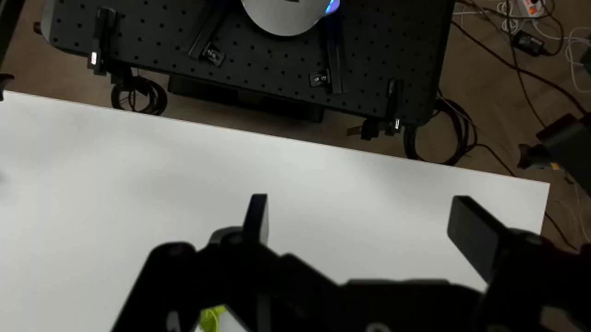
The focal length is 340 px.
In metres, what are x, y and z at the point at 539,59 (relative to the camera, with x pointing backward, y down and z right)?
(-1.518, -0.486, 1.081)

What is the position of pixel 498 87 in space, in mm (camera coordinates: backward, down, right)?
(-1496, -353, 887)

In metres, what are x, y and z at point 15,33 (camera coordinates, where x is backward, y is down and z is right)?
(-1.236, -0.488, -1.026)

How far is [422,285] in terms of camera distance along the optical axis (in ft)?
0.317

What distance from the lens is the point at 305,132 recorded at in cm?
134.5

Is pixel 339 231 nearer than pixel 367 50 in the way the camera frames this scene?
No

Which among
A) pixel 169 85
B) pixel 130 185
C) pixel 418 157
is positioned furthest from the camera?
pixel 418 157

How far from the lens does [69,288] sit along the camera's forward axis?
589 mm

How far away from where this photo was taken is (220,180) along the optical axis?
2.027 ft

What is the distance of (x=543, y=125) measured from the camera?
5.057 ft

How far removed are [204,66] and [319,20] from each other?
211 millimetres

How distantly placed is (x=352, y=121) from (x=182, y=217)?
0.918 metres

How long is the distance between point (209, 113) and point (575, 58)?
1645mm

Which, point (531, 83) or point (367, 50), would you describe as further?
point (531, 83)

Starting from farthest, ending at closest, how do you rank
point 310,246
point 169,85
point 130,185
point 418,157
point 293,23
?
point 418,157, point 169,85, point 310,246, point 130,185, point 293,23

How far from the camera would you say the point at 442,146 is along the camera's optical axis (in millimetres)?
1479

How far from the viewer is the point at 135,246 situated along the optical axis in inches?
23.72

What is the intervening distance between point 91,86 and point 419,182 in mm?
1227

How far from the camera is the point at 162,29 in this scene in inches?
21.10

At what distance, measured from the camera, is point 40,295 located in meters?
0.582

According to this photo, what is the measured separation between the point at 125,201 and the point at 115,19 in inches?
11.70

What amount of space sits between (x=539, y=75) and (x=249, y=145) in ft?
5.017

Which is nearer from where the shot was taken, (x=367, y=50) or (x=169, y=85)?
(x=367, y=50)
